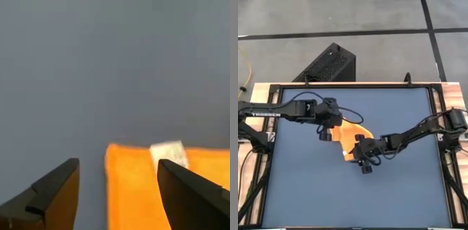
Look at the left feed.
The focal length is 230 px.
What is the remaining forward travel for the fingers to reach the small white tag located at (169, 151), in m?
0.050

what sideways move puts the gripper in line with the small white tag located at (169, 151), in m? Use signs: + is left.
-0.042

